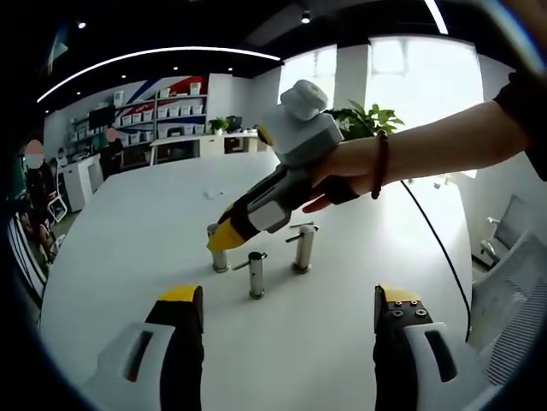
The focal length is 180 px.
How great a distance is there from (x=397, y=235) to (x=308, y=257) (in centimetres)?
24.4

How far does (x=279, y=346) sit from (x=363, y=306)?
11.3 centimetres

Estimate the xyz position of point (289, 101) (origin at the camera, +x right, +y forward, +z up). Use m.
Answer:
(0.004, 0.145, 0.097)

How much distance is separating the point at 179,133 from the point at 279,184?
536.1 centimetres

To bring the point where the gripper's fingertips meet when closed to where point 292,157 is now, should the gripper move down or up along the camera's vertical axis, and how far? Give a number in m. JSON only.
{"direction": "up", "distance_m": 0.106}

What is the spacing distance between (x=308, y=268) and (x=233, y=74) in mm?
6094

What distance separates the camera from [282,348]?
0.139m

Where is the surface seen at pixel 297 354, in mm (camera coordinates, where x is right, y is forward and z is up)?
(12, 134, -141)

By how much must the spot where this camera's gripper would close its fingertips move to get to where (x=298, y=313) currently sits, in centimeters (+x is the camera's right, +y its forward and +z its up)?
(1.2, 6.4, -6.0)

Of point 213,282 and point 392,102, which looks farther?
point 392,102

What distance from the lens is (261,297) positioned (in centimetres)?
19.7

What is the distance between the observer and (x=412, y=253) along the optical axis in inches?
11.17

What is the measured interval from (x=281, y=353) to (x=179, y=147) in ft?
16.563

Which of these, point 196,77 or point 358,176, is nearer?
point 358,176

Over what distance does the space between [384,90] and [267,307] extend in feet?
9.710

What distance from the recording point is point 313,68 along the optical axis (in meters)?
2.958

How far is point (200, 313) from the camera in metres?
0.083

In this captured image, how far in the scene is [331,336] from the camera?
0.502ft

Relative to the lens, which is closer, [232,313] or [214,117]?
[232,313]

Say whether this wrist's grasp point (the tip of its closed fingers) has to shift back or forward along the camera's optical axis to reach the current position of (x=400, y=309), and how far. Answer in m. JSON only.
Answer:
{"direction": "back", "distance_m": 0.046}

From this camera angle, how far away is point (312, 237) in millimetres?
221

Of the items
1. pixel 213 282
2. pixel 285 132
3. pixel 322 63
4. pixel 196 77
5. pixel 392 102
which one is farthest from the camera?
pixel 196 77

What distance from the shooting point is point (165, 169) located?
683 millimetres

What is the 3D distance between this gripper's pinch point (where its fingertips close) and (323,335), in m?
0.092

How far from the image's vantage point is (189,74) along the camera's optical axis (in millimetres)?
3672

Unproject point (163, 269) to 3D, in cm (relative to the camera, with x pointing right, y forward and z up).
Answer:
(-17.5, 20.9, -8.8)

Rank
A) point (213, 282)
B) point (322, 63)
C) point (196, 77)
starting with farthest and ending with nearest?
point (196, 77)
point (322, 63)
point (213, 282)
